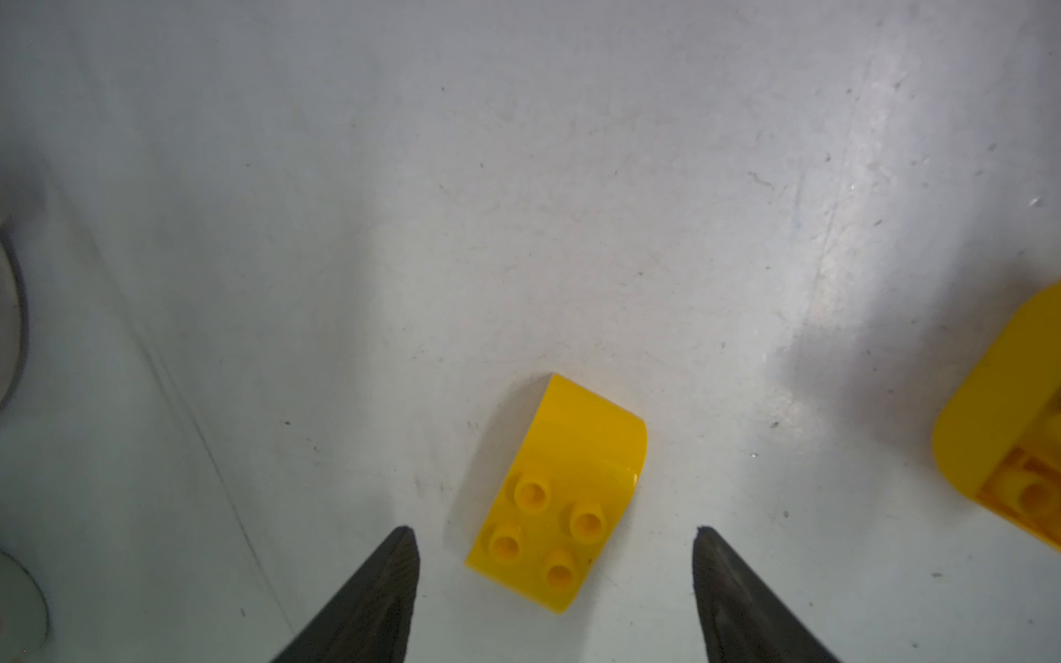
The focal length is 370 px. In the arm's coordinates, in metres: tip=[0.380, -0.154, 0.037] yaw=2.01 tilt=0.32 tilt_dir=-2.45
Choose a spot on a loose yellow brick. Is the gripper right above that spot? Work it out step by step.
Loose yellow brick: pixel (560, 499)
Spot straight below the gripper: (550, 540)
Error right in the picture ≈ 0.003 m
Error up in the picture ≈ 0.011 m
Picture right, in the arm's axes = (cos(yaw), sin(yaw)) = (cos(2.01), sin(2.01)) = (-0.425, 0.905)
Picture up, in the arm's axes = (-sin(yaw), cos(yaw)) = (-0.905, -0.425)
Move = error right × picture right + error up × picture up = 0.003 × (-0.425, 0.905) + 0.011 × (-0.905, -0.425) = (-0.011, -0.002) m
New position = tip + move = (0.380, -0.154) + (-0.011, -0.002) = (0.369, -0.156) m
Distance to move = √((-0.011)² + (-0.002)²) = 0.011 m
Lined up (within 0.02 m)? 0.011 < 0.02, so yes
